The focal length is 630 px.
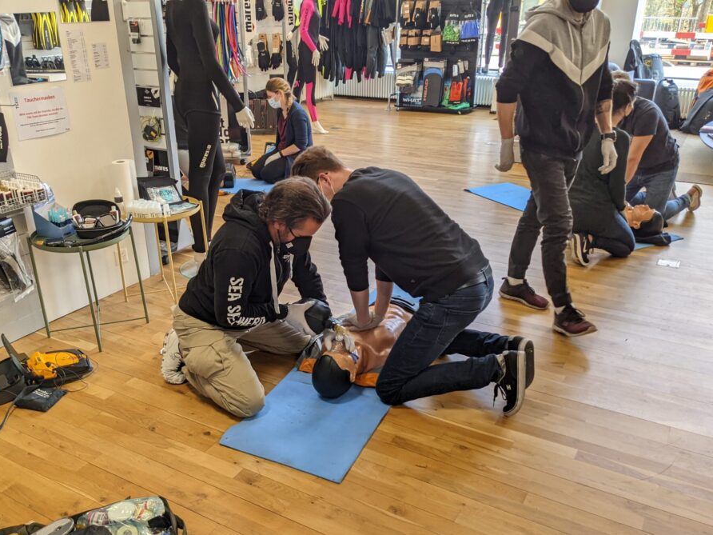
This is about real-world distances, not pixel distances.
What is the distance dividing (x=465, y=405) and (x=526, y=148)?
1.35m

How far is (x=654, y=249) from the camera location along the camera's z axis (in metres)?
4.51

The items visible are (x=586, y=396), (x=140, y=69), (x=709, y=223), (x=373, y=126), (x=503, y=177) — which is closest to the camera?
(x=586, y=396)

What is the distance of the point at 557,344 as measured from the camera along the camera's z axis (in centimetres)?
326

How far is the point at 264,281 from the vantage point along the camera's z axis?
8.72 feet

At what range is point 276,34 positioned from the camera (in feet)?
25.5

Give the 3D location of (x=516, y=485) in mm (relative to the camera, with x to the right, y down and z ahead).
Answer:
(590, 801, 2317)

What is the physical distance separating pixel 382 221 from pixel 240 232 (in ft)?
1.88

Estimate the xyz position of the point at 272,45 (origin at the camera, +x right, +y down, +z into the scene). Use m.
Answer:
(-1.05, -2.77, 7.78)

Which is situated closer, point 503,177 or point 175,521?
point 175,521

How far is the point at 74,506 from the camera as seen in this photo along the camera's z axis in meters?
2.19

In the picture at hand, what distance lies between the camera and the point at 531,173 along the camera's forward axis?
3250 millimetres

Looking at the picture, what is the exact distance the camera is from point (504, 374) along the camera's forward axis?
262 cm

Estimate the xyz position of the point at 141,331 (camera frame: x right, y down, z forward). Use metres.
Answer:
(-1.18, 0.35, 3.39)

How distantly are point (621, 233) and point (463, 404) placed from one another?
2.09m

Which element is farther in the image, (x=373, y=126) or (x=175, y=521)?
(x=373, y=126)

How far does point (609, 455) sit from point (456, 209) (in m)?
3.13

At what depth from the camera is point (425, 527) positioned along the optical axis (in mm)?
2123

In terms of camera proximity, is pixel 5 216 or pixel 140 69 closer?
pixel 5 216

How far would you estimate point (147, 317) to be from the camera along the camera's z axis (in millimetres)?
3464

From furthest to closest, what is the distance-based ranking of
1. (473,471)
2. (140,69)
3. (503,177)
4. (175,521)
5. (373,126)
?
(373,126)
(503,177)
(140,69)
(473,471)
(175,521)

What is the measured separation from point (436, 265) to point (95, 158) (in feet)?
7.26

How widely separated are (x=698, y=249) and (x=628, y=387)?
209 cm
